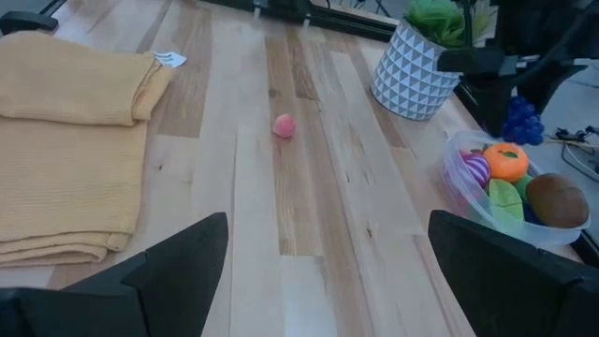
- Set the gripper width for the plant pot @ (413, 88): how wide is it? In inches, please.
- 4.8 in.
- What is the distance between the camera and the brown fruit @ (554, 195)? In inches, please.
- 13.5 in.
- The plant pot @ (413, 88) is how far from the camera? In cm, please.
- 47.2 cm.
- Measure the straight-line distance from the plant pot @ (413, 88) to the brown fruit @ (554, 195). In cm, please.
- 23.2 cm.
